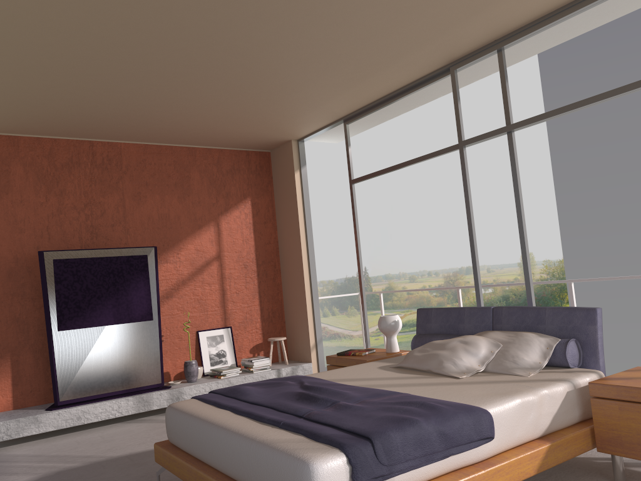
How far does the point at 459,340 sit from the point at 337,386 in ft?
3.20

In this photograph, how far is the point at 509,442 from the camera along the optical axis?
287 centimetres

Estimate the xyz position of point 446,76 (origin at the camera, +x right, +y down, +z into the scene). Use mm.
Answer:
(1187, -1540, 5224)

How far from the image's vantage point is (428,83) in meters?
5.40

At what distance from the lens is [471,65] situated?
4994 mm

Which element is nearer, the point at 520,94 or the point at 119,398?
the point at 119,398

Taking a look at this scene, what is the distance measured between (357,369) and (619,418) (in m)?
1.87

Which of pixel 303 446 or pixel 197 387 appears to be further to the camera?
pixel 197 387

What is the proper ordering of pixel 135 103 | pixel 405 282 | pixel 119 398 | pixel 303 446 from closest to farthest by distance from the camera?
pixel 303 446 → pixel 135 103 → pixel 119 398 → pixel 405 282

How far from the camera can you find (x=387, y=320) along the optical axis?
5.08 metres

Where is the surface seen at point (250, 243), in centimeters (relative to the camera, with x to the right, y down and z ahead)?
(-94, 4, 739)

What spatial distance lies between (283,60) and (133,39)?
48.4 inches

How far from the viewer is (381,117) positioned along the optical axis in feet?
21.7

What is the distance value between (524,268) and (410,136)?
20229mm

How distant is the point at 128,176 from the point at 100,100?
1500mm

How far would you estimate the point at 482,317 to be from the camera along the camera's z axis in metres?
4.37

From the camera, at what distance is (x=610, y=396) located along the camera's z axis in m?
3.05

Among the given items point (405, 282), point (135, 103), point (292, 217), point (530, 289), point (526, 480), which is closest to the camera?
point (526, 480)

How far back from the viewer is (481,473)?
2641 mm

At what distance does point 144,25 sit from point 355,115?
2968 millimetres

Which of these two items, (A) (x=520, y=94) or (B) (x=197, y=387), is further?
(A) (x=520, y=94)

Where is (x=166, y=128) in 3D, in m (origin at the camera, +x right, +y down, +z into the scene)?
(-1.74, -1.26, 6.28)

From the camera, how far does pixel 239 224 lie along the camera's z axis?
7.33m
